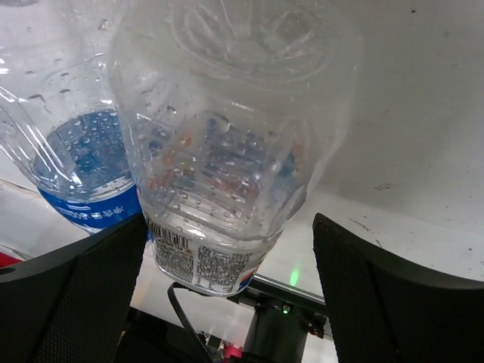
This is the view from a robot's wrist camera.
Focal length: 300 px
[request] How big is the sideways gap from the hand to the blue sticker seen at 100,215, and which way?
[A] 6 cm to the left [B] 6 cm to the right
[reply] [A]
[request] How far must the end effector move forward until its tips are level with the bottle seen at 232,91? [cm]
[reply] 3 cm
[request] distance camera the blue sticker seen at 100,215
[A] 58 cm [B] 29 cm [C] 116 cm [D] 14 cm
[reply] [D]
